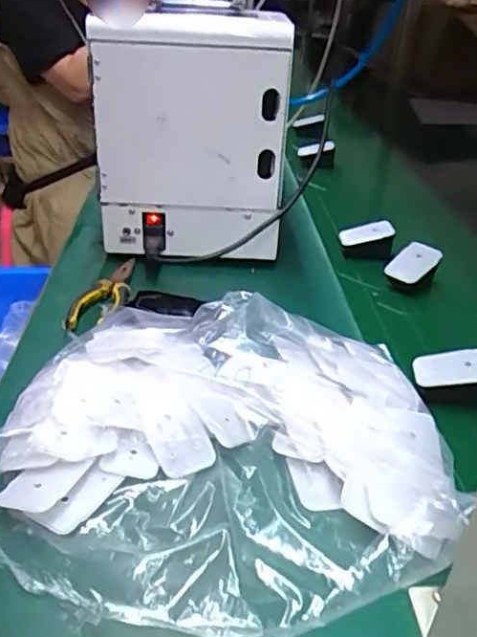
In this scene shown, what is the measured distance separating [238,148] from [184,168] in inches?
2.64

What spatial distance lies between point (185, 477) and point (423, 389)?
0.23m

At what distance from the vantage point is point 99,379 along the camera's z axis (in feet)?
1.58

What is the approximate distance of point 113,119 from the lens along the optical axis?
2.166 feet

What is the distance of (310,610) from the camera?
0.36 meters

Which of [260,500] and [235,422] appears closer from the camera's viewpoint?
[260,500]

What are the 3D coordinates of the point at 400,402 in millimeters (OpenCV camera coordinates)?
(129, 67, 482)

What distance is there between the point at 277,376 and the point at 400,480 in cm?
12.1

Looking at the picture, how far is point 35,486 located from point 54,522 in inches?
1.11

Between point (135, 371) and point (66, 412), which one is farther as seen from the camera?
point (135, 371)

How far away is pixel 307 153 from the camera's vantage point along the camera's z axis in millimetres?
1128

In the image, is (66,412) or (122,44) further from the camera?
(122,44)

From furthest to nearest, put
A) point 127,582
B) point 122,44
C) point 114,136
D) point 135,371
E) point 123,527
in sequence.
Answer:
1. point 114,136
2. point 122,44
3. point 135,371
4. point 123,527
5. point 127,582

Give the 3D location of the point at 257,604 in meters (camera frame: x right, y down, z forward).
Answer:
(0.011, 0.169, 0.356)

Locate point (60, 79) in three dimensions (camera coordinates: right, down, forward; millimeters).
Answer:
(-388, -520, 1299)

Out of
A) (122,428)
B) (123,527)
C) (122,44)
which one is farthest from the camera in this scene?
(122,44)

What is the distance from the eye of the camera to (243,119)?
0.65 meters

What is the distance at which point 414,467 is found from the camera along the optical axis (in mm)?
431

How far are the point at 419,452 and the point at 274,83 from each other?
399mm

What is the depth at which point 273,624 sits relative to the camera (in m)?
0.35

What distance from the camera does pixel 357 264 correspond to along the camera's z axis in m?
0.80

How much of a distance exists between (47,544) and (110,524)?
0.04 metres

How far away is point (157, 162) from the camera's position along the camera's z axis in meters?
0.68
